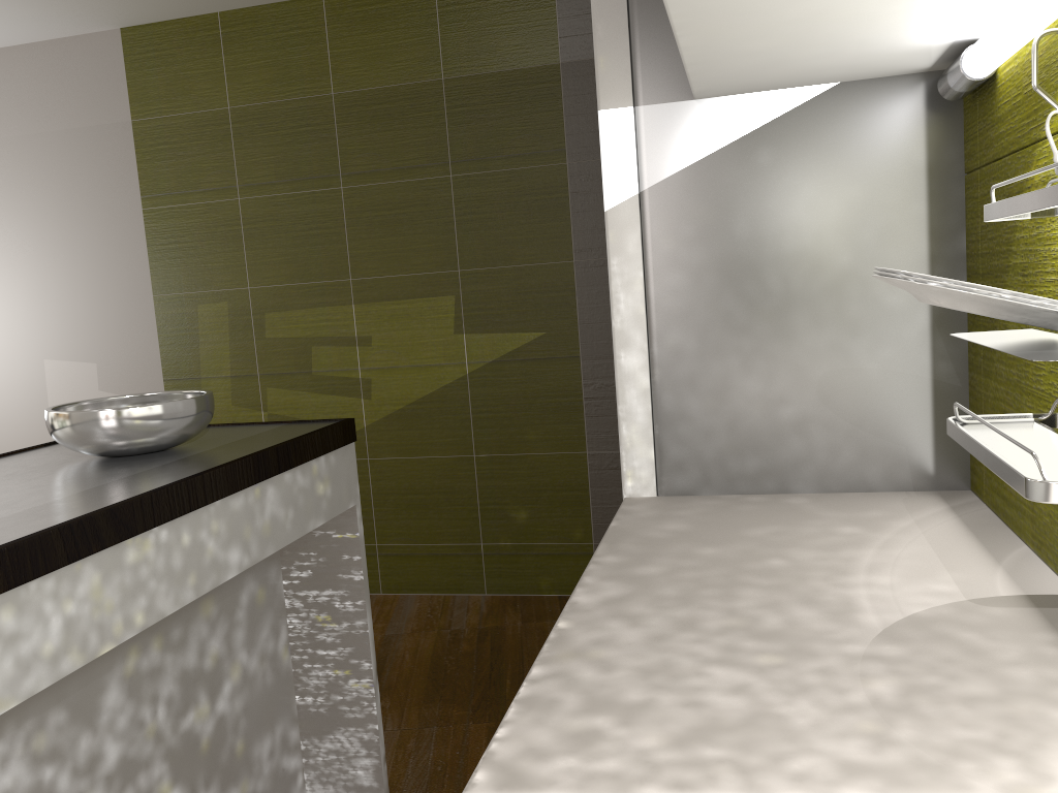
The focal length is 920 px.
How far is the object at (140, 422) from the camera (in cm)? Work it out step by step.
Endpoints: (46, 426), (214, 410)
True span ≈ 33.9 cm
Span in pixels = √((214 - 46)² + (426 - 410)²) = 169 px
Depth = focal length · true span / span in pixels = 920 · 33.9 / 169 = 184.5 cm
